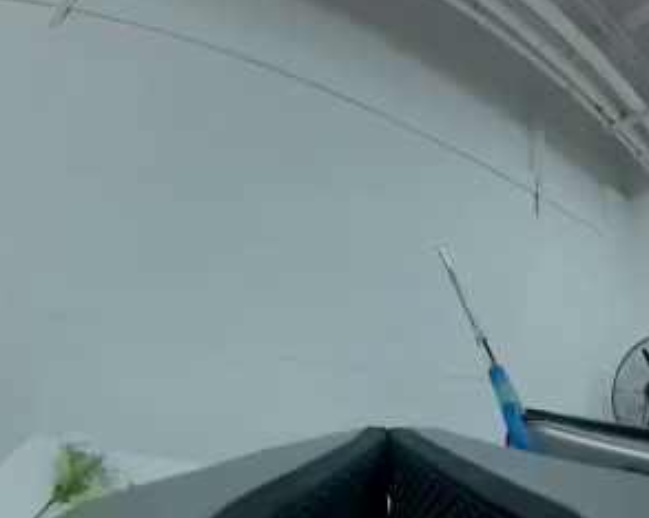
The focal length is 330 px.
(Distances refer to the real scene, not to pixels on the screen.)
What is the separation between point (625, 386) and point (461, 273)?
1.464 metres

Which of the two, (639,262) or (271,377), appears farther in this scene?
(639,262)

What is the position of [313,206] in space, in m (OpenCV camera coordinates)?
(-0.044, -0.197, 1.265)

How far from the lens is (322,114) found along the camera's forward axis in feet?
4.382

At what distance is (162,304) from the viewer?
41.60 inches

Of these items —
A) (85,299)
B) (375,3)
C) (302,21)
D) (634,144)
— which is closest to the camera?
(85,299)

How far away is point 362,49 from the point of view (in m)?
1.455

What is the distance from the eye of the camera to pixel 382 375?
125.3 centimetres

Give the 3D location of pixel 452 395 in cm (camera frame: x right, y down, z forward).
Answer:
(55.6, 61.2, 134.0)

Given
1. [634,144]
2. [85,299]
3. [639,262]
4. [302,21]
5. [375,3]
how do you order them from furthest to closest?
[639,262], [634,144], [375,3], [302,21], [85,299]

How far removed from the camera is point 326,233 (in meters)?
1.267

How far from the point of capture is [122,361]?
991 millimetres

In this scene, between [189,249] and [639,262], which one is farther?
[639,262]

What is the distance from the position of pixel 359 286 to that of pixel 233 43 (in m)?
1.121

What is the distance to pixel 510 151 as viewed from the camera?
1.694 m

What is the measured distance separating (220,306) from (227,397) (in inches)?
11.92

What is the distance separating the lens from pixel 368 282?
1295 mm

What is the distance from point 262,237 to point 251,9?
1032 mm

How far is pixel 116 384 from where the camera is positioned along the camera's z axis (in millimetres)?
973

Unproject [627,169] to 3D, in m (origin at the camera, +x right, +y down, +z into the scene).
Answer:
(2.665, -0.847, 2.195)

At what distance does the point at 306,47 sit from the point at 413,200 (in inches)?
32.72

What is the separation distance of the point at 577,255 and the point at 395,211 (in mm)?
1401

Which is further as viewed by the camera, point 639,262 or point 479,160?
point 639,262
